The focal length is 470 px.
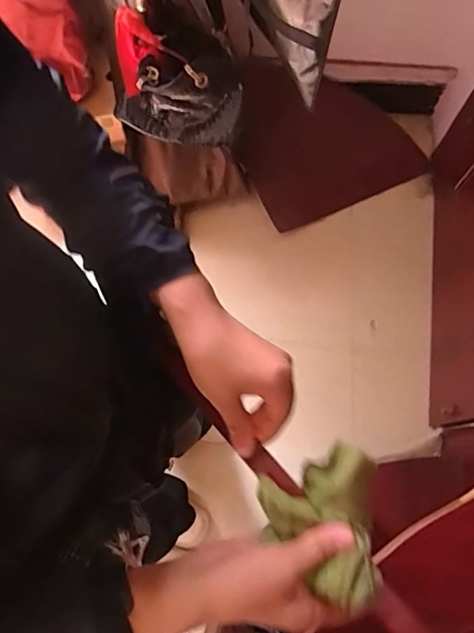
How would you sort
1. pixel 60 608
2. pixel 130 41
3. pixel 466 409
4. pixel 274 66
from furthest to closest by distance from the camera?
pixel 274 66, pixel 466 409, pixel 130 41, pixel 60 608

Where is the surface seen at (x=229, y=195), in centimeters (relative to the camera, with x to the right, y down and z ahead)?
(-2.4, -36.0, 143.3)

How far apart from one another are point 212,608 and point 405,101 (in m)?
1.65

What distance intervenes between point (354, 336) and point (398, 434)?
0.29 metres

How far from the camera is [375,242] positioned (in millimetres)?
1433

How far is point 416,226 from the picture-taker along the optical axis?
4.712 feet

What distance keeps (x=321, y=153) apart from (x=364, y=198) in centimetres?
19.0

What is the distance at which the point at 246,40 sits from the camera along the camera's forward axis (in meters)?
1.10

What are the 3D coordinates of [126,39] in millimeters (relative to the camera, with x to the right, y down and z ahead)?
(-239, -591, 1042)

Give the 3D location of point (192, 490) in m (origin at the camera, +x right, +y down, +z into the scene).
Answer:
(-0.119, 0.463, 1.224)

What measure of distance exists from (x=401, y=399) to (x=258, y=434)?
3.326ft

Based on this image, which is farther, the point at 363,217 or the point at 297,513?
the point at 363,217

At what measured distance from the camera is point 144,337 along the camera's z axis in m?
0.39

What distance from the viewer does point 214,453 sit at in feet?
4.16

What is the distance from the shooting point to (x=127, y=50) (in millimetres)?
1057

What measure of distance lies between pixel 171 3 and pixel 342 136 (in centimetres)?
59.0

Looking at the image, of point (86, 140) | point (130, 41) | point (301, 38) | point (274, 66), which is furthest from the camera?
point (274, 66)

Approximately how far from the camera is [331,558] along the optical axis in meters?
0.31

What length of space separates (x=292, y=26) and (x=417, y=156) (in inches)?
29.61

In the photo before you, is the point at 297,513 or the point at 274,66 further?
the point at 274,66

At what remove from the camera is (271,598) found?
0.29m

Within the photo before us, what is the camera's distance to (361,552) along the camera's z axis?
31.4 cm

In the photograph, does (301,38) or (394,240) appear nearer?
(301,38)
